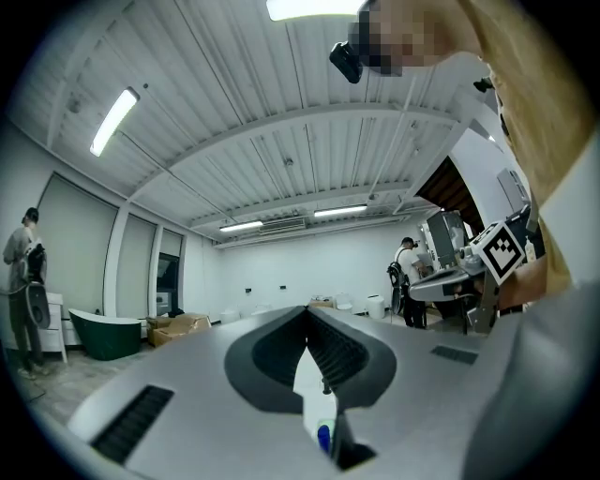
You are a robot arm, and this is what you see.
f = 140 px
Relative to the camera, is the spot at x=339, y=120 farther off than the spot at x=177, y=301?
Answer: no
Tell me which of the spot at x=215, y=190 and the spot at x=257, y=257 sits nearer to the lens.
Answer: spot at x=215, y=190
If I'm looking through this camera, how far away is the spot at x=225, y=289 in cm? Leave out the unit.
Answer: 430
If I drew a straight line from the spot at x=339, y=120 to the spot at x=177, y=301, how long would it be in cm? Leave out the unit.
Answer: 508
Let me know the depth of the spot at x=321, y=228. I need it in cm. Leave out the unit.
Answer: 397
